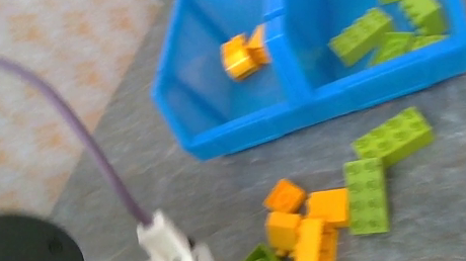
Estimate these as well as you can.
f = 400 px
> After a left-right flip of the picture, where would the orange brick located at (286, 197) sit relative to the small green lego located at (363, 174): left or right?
Right.
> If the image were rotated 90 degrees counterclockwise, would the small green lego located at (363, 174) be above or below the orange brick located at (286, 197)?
Above.
